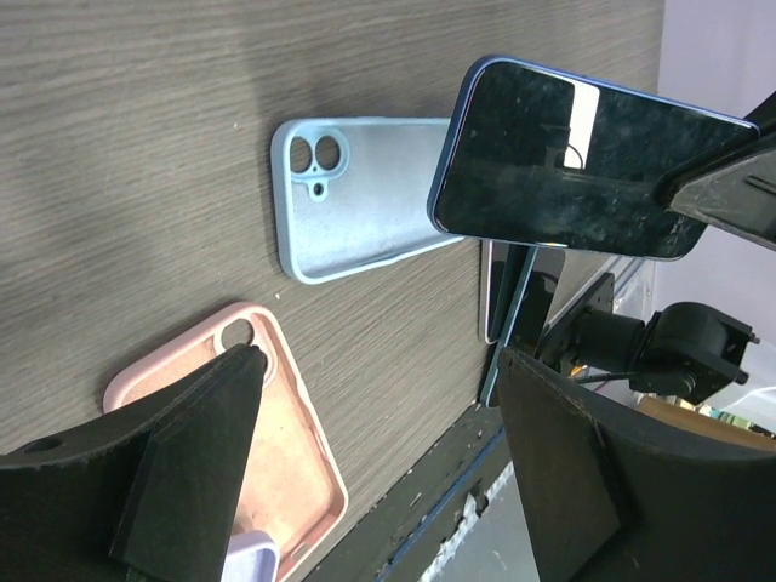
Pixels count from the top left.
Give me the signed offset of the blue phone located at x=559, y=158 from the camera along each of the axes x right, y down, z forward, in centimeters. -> (6.9, -5.5, 19.2)
